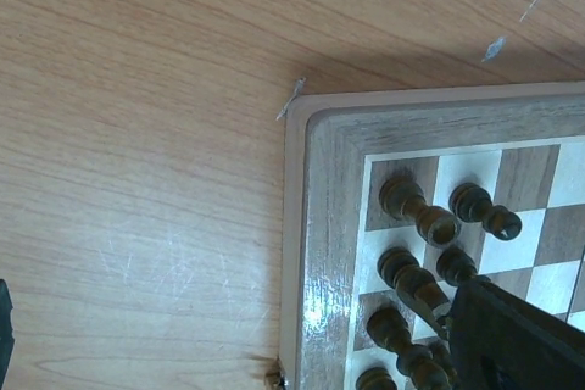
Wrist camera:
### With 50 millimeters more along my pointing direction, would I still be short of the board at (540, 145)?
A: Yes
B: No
A

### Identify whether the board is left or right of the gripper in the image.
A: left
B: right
B

